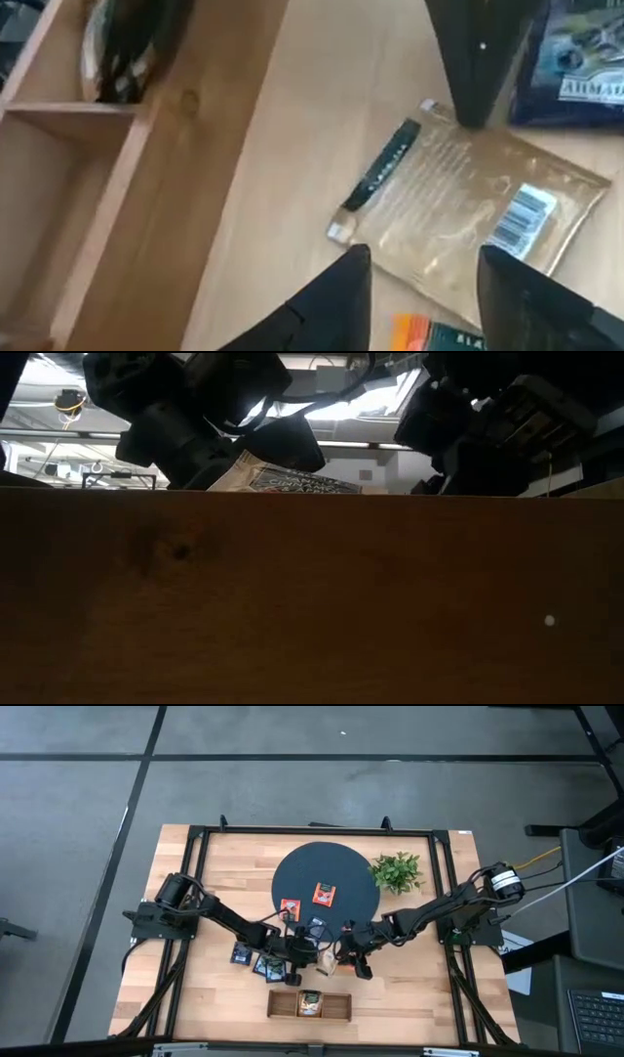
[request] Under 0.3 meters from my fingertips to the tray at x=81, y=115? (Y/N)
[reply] Y
